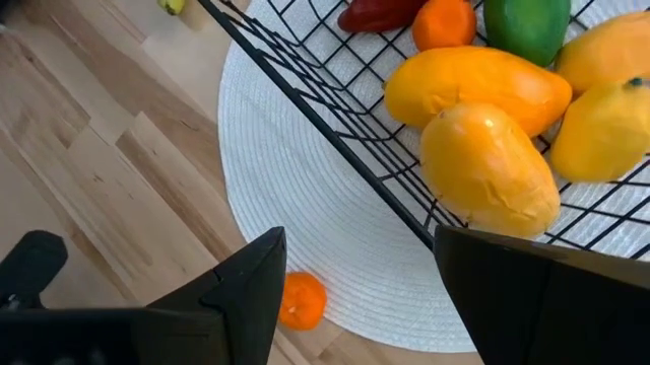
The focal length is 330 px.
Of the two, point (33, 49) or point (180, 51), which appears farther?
point (33, 49)

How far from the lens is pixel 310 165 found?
280 mm

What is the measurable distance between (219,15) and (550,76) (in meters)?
0.195

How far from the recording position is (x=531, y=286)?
0.206ft

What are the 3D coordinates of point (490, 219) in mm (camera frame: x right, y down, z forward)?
(90, 20, 186)

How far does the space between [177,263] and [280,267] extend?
0.251 metres

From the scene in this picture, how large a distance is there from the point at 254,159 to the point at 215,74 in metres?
0.091

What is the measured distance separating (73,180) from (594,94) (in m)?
0.445

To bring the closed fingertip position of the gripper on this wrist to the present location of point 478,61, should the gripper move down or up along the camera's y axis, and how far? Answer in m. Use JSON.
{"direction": "up", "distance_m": 0.094}

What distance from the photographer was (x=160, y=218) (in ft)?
1.017

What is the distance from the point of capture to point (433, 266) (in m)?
0.255

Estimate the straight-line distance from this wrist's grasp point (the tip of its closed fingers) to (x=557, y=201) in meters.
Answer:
0.133

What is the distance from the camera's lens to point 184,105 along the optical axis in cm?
31.1

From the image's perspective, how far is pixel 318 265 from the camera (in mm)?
275

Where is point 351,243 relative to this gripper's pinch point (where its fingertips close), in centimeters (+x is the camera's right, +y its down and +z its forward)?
(0.6, 3.1, 16.0)

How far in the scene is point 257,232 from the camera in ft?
0.944

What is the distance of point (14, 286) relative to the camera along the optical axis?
0.810 ft

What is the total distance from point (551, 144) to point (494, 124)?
77 mm

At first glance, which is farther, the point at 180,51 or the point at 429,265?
the point at 180,51

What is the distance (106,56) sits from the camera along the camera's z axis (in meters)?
0.333

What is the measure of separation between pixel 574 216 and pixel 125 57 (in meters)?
0.422

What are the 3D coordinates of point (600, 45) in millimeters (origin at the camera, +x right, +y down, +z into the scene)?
(165, -85, 200)

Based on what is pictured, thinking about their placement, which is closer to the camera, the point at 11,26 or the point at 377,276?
the point at 377,276

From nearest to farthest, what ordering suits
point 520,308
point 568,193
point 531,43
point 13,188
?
point 520,308, point 531,43, point 568,193, point 13,188

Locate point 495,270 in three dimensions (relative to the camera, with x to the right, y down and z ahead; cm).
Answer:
(3.7, 1.9, 7.3)

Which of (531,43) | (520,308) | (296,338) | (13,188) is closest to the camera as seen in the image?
(520,308)

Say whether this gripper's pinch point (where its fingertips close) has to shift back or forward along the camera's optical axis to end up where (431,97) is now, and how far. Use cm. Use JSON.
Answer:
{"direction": "forward", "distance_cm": 9.9}
